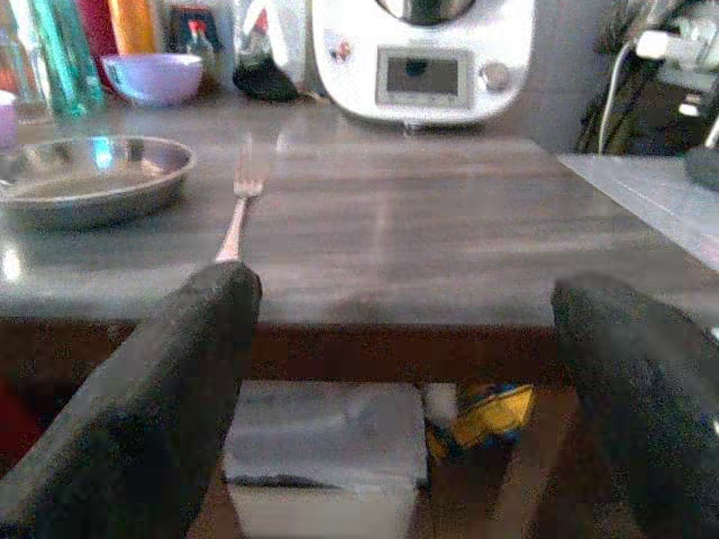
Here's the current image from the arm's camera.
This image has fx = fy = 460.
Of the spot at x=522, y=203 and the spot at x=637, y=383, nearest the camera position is the spot at x=637, y=383.
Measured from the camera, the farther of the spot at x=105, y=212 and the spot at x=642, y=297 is the spot at x=105, y=212.
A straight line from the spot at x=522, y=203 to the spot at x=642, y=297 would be 0.309 metres long.
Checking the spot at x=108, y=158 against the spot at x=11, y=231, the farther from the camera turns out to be the spot at x=108, y=158.
